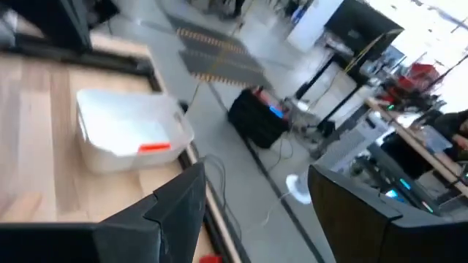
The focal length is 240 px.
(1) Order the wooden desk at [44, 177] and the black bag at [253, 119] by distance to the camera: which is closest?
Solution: wooden desk
